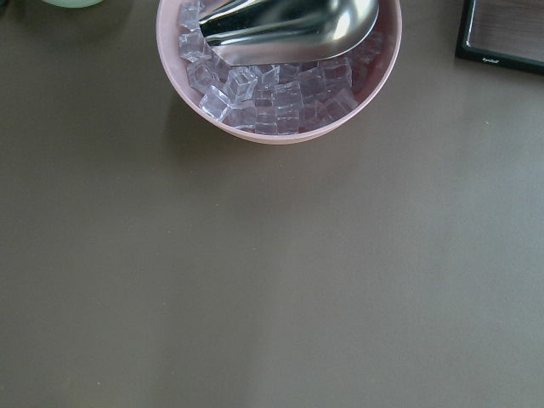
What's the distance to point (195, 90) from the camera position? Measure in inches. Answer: around 13.7in
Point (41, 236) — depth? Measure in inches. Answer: around 15.6in
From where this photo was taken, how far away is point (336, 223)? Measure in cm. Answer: around 39.0cm
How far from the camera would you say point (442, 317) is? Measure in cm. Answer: around 37.3cm
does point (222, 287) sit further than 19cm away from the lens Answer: yes
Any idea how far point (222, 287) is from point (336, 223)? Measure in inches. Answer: around 5.1in
